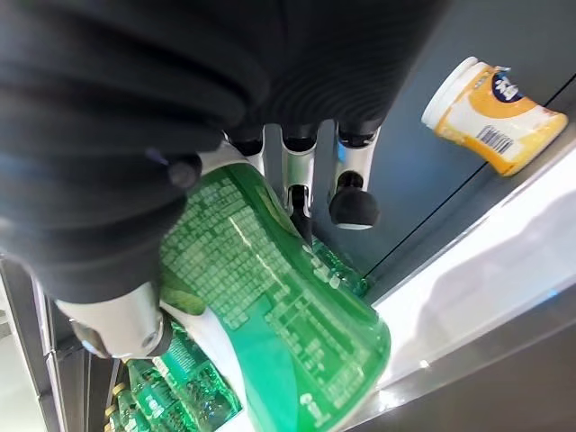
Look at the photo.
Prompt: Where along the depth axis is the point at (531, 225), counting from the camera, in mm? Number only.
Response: 120

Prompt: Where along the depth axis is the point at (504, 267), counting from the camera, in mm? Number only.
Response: 126

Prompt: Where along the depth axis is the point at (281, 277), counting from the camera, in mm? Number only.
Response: 92

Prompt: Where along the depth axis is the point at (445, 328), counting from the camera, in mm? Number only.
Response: 141

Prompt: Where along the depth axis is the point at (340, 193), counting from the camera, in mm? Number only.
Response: 125

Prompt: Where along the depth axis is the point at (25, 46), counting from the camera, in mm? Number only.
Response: 36

